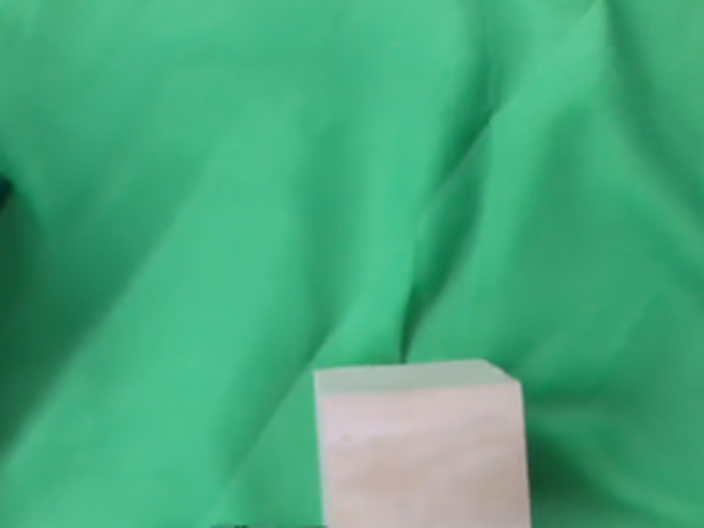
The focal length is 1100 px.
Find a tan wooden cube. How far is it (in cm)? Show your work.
Location: (419, 421)
Endpoints: (323, 480), (525, 467)
Apparent size = √((525 - 323)² + (480 - 467)²) = 202 px
Actual size ≈ 6.0 cm
Distance = focal length × actual size / apparent size = 1100 × 6.0 / 202 = 32.7 cm
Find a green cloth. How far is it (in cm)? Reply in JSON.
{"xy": [534, 91], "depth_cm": 38.4}
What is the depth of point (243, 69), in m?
0.387
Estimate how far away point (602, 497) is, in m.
0.386
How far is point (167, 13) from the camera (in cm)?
38.7
